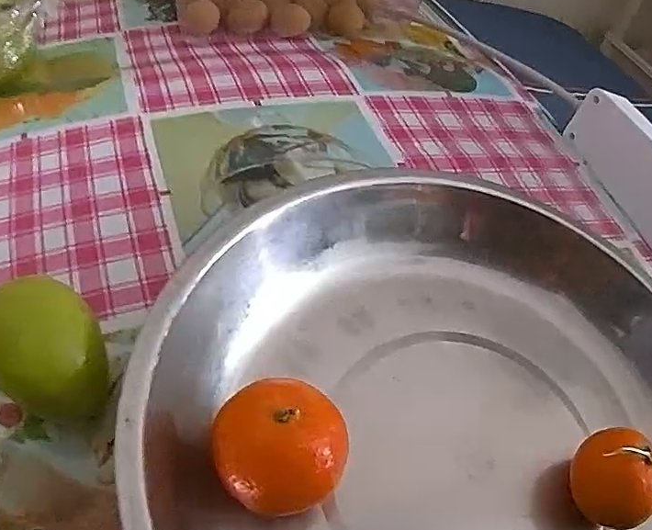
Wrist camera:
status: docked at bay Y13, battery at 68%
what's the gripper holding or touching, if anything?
no gripper is visible in the photo, so i can't tell if it's holding or touching anything.
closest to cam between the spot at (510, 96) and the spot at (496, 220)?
spot at (496, 220)
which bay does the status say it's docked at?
it's docked at bay Y13.
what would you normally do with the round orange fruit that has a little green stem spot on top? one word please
eat
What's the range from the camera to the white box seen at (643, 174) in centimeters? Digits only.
30.1
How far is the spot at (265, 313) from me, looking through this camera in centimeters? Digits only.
20.3
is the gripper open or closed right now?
i can't tell, because no gripper fingers are visible in the photo.
